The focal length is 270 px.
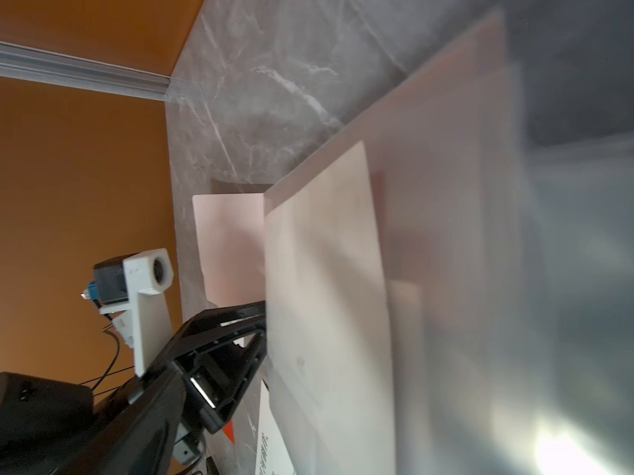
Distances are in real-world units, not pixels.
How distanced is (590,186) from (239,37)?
0.299 meters

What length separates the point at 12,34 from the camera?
0.398 meters

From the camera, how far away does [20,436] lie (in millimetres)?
153

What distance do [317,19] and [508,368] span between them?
20.9 cm

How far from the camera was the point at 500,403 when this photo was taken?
118 mm

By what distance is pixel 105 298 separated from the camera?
0.628 ft

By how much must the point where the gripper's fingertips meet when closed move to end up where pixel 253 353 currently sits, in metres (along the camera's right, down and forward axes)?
(-0.043, 0.036, 0.112)

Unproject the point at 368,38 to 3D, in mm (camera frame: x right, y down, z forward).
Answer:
(28, -103, 148)

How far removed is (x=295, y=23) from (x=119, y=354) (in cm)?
72.2

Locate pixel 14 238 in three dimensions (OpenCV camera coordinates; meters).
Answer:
(-0.585, 0.003, 0.461)

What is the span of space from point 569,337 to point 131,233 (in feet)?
2.315

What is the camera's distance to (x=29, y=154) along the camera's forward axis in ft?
1.530

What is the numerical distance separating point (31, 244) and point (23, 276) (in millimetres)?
60

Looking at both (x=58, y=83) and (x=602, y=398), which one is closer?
(x=602, y=398)

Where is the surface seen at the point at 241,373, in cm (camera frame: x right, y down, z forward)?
(-5.9, 9.8, 20.3)

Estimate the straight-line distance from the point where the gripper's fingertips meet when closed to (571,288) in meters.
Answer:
0.098

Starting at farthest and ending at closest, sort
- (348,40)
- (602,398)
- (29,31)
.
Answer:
(29,31), (348,40), (602,398)

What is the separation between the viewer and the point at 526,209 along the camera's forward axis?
10.4 cm

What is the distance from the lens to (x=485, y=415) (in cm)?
12.3

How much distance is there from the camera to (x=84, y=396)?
19.3 cm

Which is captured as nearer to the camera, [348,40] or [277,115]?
[348,40]

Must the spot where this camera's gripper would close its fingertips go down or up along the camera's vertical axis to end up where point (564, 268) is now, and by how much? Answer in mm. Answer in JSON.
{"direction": "up", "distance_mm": 39}

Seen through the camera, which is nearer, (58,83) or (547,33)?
(547,33)

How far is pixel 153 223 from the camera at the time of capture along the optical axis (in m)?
0.604

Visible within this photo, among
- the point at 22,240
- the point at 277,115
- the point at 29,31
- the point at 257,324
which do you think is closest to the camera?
the point at 257,324

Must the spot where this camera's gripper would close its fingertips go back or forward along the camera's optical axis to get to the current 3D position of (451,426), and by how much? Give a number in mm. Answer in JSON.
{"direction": "back", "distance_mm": 23}
